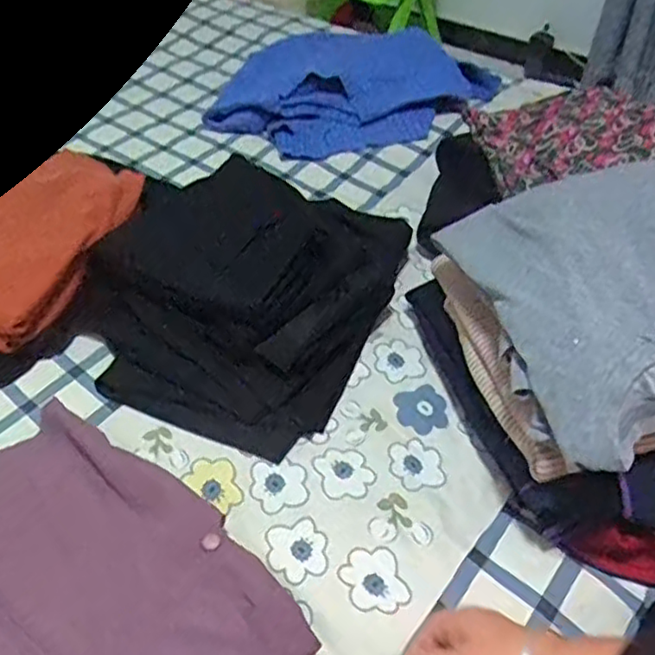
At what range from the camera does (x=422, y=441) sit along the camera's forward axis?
670 mm

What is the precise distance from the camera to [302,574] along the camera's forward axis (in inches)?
22.75

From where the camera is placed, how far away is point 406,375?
2.393 feet

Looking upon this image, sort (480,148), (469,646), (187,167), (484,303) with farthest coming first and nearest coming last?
(187,167)
(480,148)
(484,303)
(469,646)

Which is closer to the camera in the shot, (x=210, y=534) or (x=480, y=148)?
(x=210, y=534)

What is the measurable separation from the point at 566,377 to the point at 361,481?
0.741 ft

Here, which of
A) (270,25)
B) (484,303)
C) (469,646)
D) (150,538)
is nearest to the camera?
(469,646)

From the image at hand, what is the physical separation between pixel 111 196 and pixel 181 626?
51.0 centimetres

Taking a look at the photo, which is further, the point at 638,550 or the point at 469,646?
the point at 638,550

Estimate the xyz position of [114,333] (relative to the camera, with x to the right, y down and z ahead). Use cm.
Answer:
(-23.1, 0.6, 74.4)

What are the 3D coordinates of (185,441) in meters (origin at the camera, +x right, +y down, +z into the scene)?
(-0.138, 0.111, 0.664)

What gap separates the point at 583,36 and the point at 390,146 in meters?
1.021

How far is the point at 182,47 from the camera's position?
128.8 centimetres

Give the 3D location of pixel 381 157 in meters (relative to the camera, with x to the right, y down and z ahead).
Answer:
(0.079, -0.248, 0.998)

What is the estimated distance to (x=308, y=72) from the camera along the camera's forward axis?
1.037 meters

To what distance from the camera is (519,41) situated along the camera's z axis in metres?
2.009

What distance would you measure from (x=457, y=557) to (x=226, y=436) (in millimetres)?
250

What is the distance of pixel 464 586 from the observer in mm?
571

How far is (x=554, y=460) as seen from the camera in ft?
1.698

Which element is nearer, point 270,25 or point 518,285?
point 518,285

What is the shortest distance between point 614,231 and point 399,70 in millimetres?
578

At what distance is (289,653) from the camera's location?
0.490m

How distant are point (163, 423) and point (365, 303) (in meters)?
0.252
